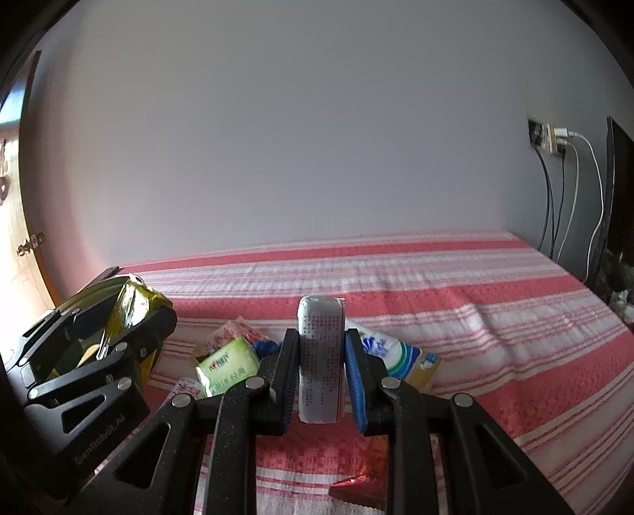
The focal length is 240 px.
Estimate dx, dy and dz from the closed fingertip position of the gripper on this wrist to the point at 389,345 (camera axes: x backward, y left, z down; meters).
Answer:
(-0.057, -0.056, 0.023)

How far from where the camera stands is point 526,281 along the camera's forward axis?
274 millimetres

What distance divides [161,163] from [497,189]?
790mm

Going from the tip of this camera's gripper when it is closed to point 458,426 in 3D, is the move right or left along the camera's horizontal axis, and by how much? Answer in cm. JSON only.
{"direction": "right", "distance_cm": 4.0}

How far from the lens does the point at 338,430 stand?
0.486 feet

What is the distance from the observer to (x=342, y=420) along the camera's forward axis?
15.6 centimetres

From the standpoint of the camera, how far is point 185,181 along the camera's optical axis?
460 mm

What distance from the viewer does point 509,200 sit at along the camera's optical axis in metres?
0.443

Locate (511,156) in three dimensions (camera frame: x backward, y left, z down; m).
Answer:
(-0.396, -0.460, -0.277)

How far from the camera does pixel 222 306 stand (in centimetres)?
31.8

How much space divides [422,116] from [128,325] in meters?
0.550

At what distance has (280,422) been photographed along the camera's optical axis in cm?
6.4

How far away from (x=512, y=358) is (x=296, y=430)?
20.5cm

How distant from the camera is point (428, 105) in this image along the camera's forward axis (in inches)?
14.70

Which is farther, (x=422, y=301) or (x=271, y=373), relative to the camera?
(x=422, y=301)

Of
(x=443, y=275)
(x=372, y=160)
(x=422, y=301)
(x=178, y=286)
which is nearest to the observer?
(x=422, y=301)

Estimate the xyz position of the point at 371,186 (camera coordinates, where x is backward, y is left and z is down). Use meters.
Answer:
(-0.459, -0.105, -0.172)

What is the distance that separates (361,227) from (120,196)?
0.637 meters

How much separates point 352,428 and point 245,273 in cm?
31.4

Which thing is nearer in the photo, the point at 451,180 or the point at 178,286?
the point at 178,286

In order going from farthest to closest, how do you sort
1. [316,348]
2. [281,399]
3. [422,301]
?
[422,301] → [316,348] → [281,399]

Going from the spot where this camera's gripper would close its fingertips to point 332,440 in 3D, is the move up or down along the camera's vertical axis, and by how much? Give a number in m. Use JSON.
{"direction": "down", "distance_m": 0.082}

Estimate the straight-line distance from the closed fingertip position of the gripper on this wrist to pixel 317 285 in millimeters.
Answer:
213

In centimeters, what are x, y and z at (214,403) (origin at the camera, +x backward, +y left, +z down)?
(-7.0, 3.6, 4.5)

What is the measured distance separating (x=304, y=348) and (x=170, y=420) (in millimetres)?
70

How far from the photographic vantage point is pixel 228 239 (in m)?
0.520

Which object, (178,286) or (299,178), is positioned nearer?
(178,286)
